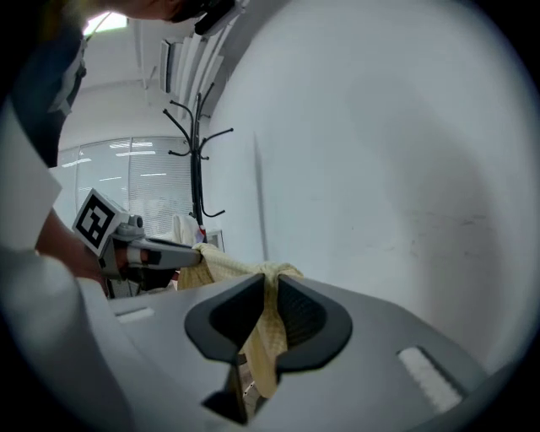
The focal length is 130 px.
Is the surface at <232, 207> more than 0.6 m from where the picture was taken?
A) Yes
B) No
A) Yes
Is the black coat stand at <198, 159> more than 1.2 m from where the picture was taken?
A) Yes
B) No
B) No
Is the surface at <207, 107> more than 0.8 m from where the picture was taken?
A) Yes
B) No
A) Yes
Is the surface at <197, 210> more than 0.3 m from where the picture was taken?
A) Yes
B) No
A) Yes
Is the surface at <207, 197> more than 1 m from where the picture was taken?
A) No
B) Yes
B) Yes
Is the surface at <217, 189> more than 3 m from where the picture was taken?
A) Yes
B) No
B) No
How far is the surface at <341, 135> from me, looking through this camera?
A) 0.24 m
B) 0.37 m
B) 0.37 m
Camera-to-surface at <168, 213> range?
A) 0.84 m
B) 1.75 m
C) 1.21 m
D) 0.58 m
B) 1.75 m
